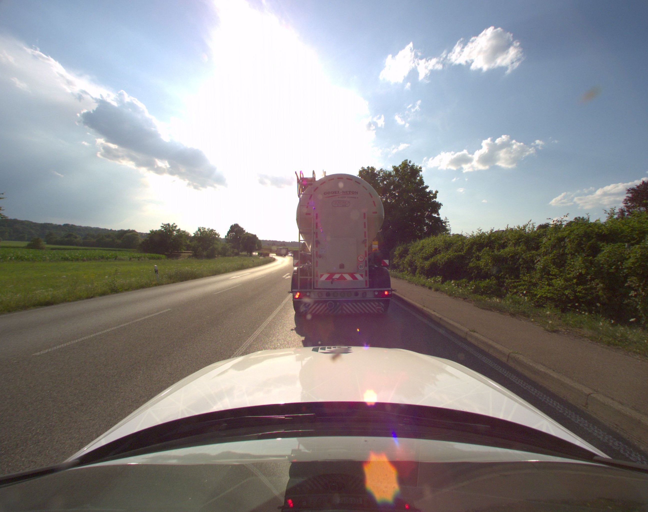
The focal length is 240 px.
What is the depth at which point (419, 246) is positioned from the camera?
14.9m

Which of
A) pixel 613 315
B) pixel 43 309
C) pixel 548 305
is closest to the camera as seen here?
pixel 613 315

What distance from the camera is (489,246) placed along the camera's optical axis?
30.1ft

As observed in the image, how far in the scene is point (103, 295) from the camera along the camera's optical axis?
377 inches

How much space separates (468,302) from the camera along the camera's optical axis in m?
7.11

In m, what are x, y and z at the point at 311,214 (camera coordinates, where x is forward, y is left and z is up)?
(6.40, 0.46, 1.03)

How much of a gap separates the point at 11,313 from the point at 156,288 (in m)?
4.99

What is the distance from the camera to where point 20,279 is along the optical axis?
11.6 m

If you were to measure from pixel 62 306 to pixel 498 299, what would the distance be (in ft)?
42.0

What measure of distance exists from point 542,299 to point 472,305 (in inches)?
59.7

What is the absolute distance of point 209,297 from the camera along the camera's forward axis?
29.3 ft

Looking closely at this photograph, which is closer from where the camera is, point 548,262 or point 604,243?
point 604,243

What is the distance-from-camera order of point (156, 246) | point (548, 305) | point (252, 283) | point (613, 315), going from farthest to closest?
1. point (156, 246)
2. point (252, 283)
3. point (548, 305)
4. point (613, 315)

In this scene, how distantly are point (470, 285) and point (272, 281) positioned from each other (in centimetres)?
1057

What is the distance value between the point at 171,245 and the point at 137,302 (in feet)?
238

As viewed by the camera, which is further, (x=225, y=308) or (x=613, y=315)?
(x=225, y=308)

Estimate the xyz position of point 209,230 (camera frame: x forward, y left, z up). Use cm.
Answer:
(7519, 3696, 725)

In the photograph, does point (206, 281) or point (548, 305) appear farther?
point (206, 281)

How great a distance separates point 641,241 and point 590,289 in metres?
1.18

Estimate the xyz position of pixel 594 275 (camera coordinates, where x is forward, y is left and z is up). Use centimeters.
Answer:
(488, -535, -41)

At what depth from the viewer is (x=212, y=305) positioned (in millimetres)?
7489

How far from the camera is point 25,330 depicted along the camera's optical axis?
16.5 ft

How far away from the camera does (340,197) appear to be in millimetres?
6324
